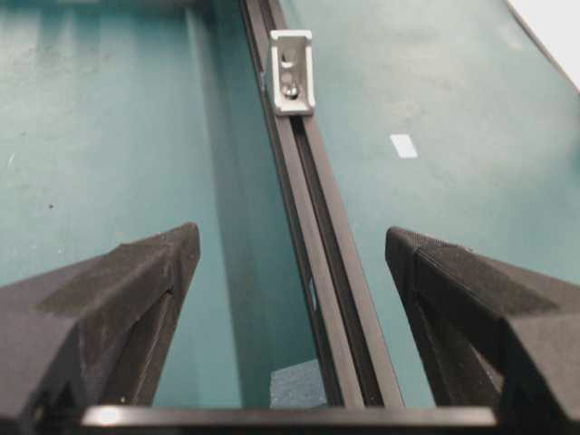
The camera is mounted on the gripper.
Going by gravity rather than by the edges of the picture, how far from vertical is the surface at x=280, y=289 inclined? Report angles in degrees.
90 degrees
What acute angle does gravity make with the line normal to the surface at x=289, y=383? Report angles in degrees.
5 degrees
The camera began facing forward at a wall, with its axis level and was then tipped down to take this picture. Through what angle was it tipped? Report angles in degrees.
49 degrees
